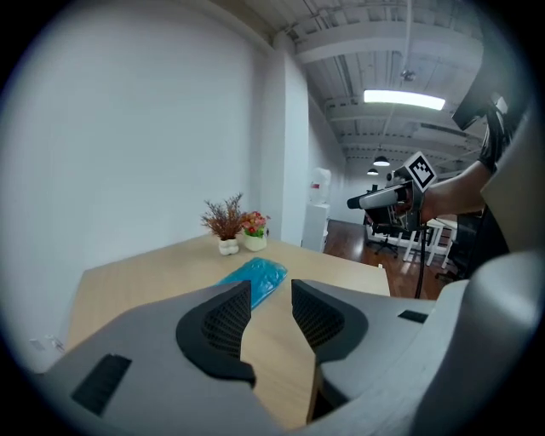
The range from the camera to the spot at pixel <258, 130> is 107 centimetres.
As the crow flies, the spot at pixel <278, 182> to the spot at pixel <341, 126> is 378 centimetres.
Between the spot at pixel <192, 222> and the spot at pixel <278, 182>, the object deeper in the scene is the spot at pixel <278, 182>.
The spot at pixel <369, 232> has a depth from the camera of 277 centimetres.
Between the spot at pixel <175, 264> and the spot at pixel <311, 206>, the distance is 153 centimetres.
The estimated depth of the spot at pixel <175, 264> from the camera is 49 centimetres.
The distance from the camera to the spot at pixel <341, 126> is 312 centimetres.
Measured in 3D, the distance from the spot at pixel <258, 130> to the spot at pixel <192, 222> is 98 centimetres.
